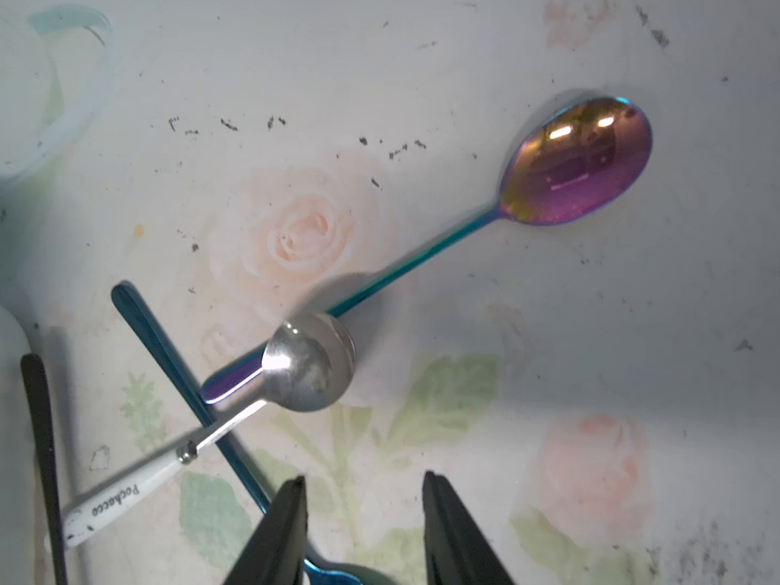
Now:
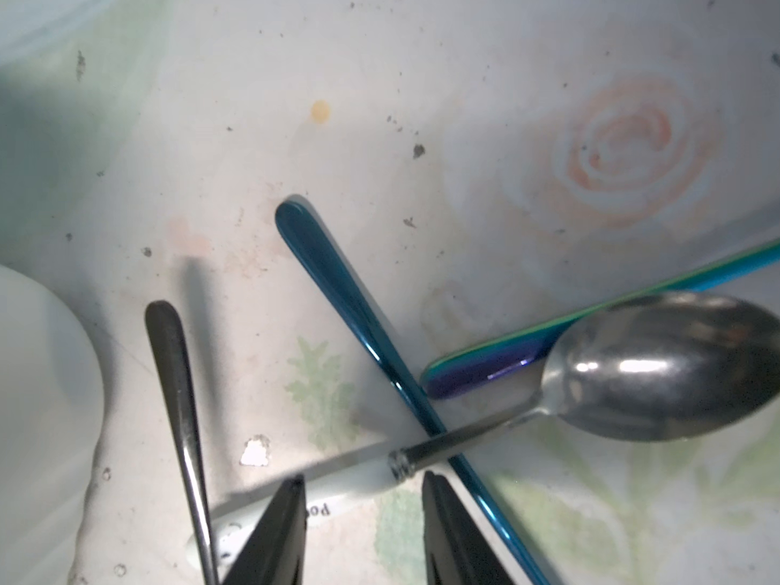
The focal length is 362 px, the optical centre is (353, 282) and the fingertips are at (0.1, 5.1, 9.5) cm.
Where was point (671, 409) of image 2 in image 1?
[316, 386]
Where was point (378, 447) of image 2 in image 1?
[177, 443]
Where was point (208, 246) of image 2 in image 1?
[74, 318]
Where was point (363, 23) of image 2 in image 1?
[162, 180]
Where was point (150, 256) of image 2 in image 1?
[38, 328]
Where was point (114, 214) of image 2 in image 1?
[17, 304]
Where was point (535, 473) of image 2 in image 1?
[277, 448]
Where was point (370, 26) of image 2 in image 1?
[165, 181]
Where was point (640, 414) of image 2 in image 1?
[306, 391]
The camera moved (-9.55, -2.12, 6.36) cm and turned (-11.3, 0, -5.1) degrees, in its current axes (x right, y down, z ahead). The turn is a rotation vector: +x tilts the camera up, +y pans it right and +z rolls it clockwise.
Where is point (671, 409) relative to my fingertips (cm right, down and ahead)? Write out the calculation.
In image 1: (316, 386)
Lens distortion: small
Without the rotation = (316, 386) rotated by (11.3, 0, 5.1) degrees = (312, 309)
Disparity in x = 312 - 671 = -359 px
Pixels from centre = 312 - 353 = -41 px
Depth = (focal length · move right - pixels from centre · move ahead) / disparity = (362 · (-9.55) - (-41) · 6.36) / (-359) = (-3457.1 - (-260.76)) / (-359) = -3196.34 / (-359) = 8.9 cm
Right of the camera ≈ 7.9 cm
Down from the camera ≈ 2.9 cm
From the fingertips = (right, down, depth) - fingertips = (7.9, 2.9, 8.9) - (0.1, 5.1, 9.5) = (7.8, -2.2, -0.6) cm
Is that point where the fingertips would close? no
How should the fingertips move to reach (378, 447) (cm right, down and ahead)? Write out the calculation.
In image 1: (177, 443)
Lens distortion: small
Without the rotation = (177, 443) rotated by (11.3, 0, 5.1) degrees = (178, 349)
Disparity in x = 178 - 378 = -200 px
Pixels from centre = 178 - 353 = -175 px
Depth = (focal length · move right - pixels from centre · move ahead) / disparity = (362 · (-9.55) - (-175) · 6.36) / (-200) = (-3457.1 - (-1113)) / (-200) = -2344.1 / (-200) = 11.7 cm
Right of the camera ≈ 0.8 cm
Down from the camera ≈ 5.0 cm
From the fingertips = (right, down, depth) - fingertips = (0.8, 5.0, 11.7) - (0.1, 5.1, 9.5) = (0.7, -0.1, 2.2) cm
Is that point where the fingertips would close? no
